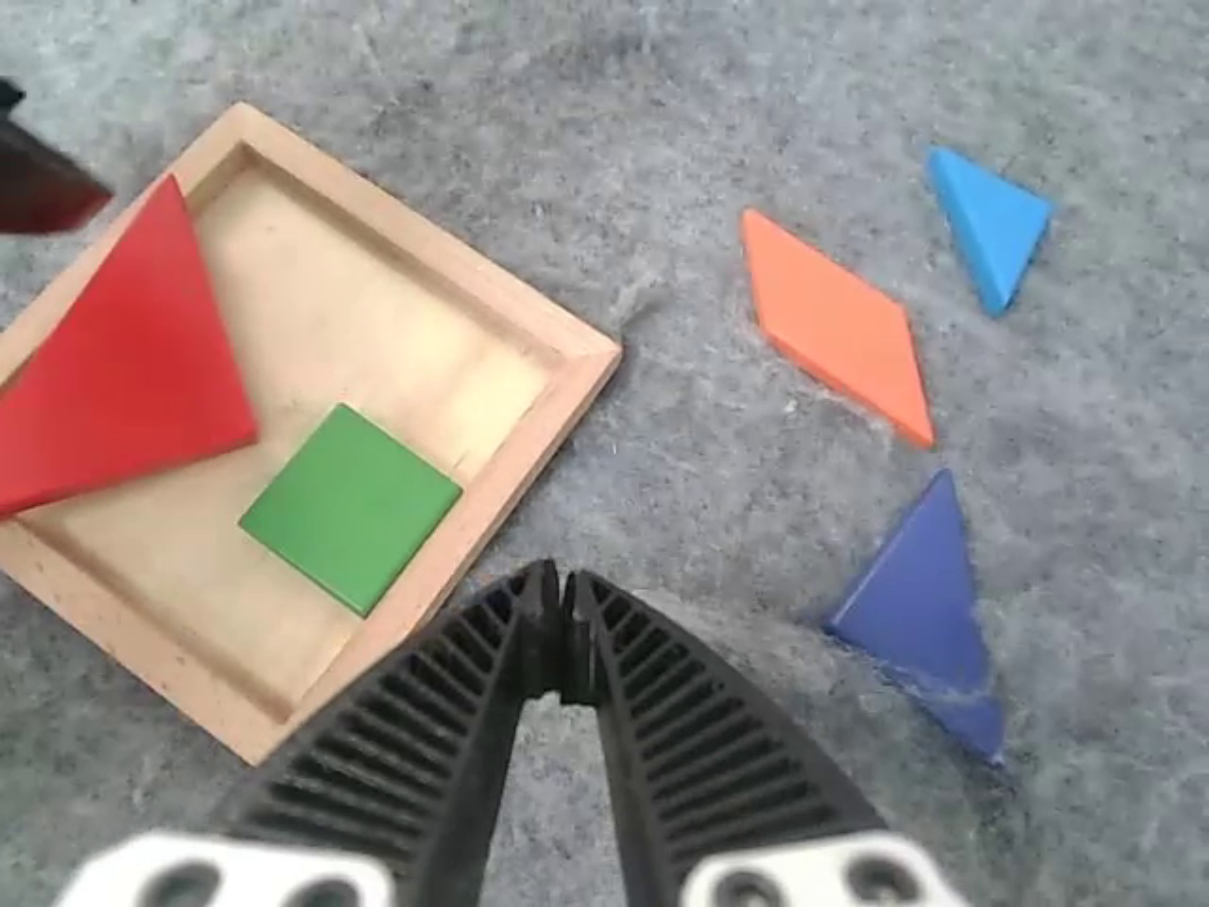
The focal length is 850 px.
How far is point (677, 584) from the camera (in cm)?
19.7
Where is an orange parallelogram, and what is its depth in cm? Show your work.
Location: (835, 327)
Edges: (809, 373), (868, 283)
Span in pixels = √((868 - 809)² + (373 - 283)²) = 108 px
Physical span ≈ 2.7 cm
Distance from the camera = focal length × physical span / span in pixels = 850 × 2.7 / 108 = 21.2 cm
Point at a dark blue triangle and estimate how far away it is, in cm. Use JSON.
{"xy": [917, 588], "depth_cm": 19.1}
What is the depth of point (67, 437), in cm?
19.2
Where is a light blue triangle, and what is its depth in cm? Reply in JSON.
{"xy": [992, 225], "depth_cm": 21.8}
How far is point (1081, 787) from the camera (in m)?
0.185
